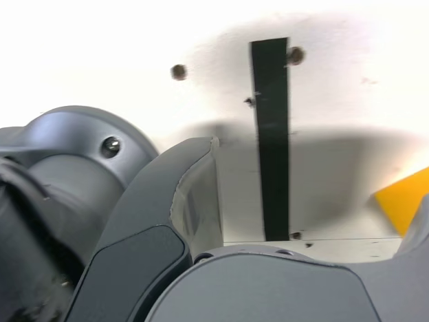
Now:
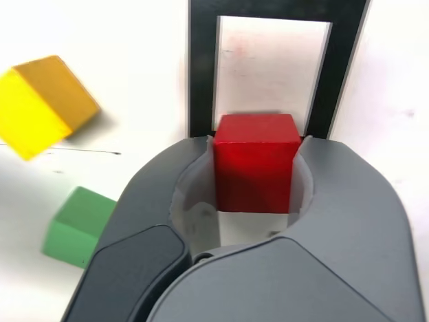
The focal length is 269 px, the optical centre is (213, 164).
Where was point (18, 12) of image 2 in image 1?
[417, 138]
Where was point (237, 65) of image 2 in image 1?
out of view
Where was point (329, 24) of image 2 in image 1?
out of view
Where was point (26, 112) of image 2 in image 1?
out of view
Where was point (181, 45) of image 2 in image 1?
out of view
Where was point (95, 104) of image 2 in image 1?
out of view
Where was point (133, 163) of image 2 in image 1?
out of view
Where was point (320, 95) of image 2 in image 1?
out of view
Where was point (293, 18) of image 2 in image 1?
out of view
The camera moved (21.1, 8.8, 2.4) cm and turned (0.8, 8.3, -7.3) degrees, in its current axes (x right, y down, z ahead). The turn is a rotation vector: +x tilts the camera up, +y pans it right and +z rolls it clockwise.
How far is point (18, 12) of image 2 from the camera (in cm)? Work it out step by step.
Same point in image 1: (417, 138)
Lens distortion: small
Without the rotation = (417, 138) rotated by (-0.8, -8.3, 7.3) degrees = (363, 165)
Disparity in x = 363 − 18 = 345 px
Pixels from centre = 363 − 213 = 150 px
Depth = (focal length × move right − pixels from centre × move ahead) ÷ disparity = (269 × 21.1 − 150 × 2.4) ÷ 345 = (5675.9 − 360) ÷ 345 = 5315.9 ÷ 345 = 15.4 cm
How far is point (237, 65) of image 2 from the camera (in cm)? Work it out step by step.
Same point in image 1: out of view, so can't triangulate
Estimated depth ≈ 16.2 cm
